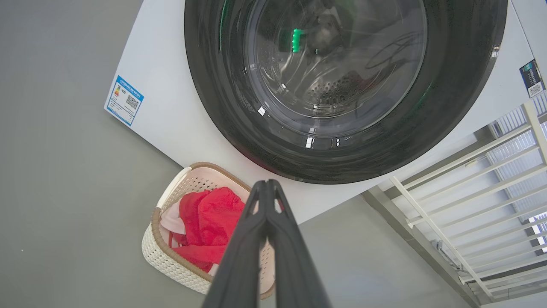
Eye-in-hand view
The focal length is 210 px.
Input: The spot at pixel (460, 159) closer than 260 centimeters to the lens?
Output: Yes
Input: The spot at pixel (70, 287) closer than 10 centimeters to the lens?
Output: No
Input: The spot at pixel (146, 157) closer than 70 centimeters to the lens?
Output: Yes
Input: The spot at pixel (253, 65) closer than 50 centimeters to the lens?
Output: Yes
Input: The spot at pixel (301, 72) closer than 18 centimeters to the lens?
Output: No
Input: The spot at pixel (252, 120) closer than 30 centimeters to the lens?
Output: No
